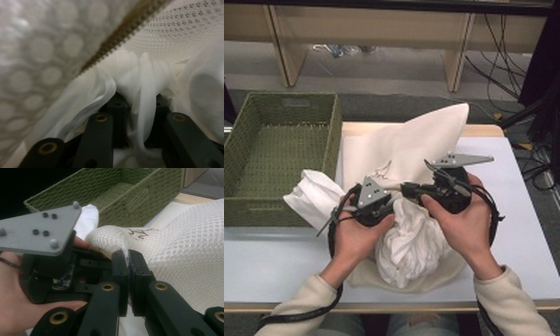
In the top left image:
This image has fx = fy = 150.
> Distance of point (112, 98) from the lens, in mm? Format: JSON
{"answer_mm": 84}
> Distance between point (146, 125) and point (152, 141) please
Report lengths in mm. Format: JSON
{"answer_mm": 12}
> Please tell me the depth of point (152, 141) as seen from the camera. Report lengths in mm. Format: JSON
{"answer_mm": 79}
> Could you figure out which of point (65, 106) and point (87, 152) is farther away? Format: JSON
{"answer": "point (65, 106)"}
